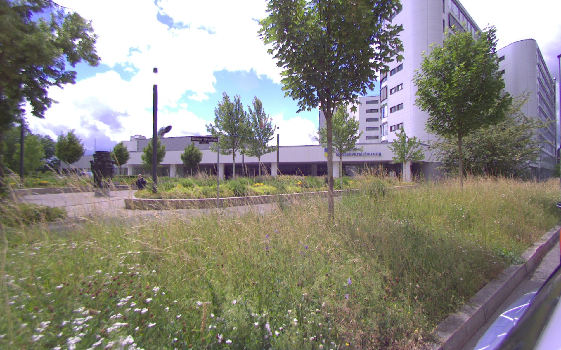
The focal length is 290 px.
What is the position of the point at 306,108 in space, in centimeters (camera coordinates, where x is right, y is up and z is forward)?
(64, 133, 635)

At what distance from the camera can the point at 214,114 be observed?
70.7 feet

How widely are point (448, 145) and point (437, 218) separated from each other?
14.7m

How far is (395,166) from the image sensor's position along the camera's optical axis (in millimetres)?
41953

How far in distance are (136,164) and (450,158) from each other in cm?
5227

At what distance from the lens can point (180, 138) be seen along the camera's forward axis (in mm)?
62006

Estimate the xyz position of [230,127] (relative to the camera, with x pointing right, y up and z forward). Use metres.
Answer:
(-3.14, 2.91, 19.81)

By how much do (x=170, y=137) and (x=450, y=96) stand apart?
59.6 meters

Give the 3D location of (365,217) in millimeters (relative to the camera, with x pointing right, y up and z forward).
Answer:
(1979, -981, 6509)

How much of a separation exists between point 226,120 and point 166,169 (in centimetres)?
4210

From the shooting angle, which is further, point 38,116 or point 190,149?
point 190,149

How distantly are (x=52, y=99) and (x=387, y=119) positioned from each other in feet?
170

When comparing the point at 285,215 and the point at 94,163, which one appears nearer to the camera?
the point at 285,215

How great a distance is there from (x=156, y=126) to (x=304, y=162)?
3910cm

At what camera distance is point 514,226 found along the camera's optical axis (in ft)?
19.4

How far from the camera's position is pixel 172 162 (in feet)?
170

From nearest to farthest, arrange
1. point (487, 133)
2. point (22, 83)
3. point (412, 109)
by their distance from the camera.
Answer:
point (22, 83) < point (487, 133) < point (412, 109)

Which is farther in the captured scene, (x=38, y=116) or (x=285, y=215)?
(x=38, y=116)

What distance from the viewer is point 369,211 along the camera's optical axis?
756cm

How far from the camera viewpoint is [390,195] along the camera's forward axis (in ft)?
27.4

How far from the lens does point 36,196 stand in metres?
20.4

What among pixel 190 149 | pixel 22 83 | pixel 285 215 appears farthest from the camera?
pixel 190 149

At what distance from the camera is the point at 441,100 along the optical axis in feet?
38.9
